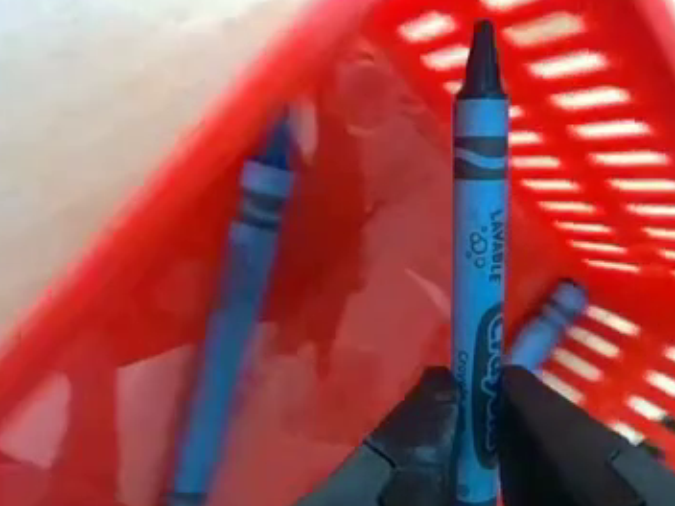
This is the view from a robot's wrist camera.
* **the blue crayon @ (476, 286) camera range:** 93 mm
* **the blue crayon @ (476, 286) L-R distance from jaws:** 2 mm to the left
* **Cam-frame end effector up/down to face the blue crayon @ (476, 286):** Up
